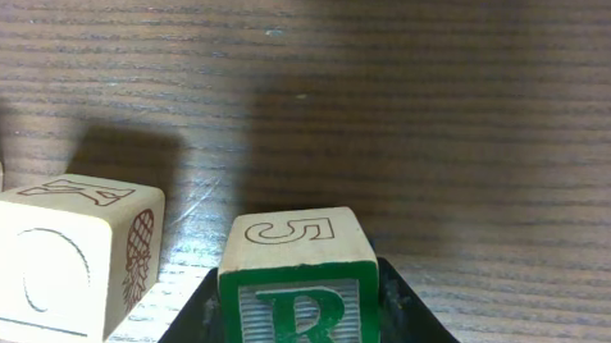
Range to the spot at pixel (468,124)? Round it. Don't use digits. Eleven centimetres
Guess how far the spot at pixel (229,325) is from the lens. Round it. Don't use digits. Eight centimetres
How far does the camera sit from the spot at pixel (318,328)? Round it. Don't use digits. Eight centimetres
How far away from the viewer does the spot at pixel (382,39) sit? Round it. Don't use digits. Ten centimetres
